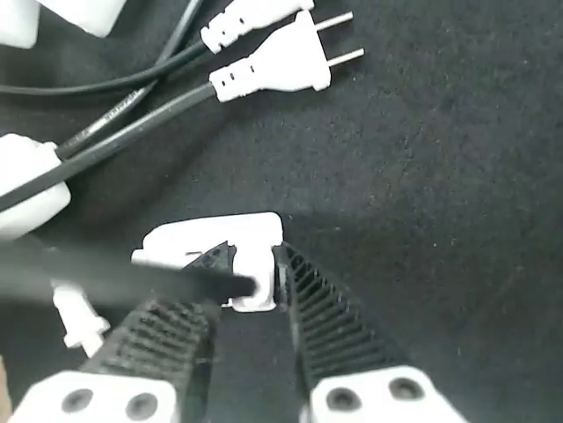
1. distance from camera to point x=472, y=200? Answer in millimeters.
Roughly 144 mm.
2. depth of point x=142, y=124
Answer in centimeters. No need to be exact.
13 cm.
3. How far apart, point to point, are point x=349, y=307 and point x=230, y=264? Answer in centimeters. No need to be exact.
That's roughly 4 cm.
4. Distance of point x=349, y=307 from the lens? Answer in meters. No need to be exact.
About 0.10 m from the camera.
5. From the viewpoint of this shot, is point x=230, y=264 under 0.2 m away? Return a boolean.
True
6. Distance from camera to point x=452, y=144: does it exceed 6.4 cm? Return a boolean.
True
